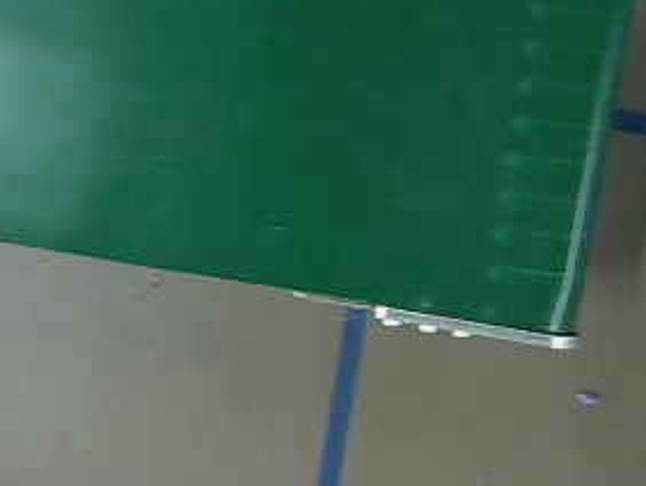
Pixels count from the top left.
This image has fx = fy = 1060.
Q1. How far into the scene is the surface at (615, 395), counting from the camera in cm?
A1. 49.9 centimetres

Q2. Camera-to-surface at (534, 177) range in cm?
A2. 41.2 centimetres

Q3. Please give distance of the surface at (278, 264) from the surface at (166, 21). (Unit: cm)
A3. 10.4 centimetres

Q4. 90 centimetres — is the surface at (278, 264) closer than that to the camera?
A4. yep

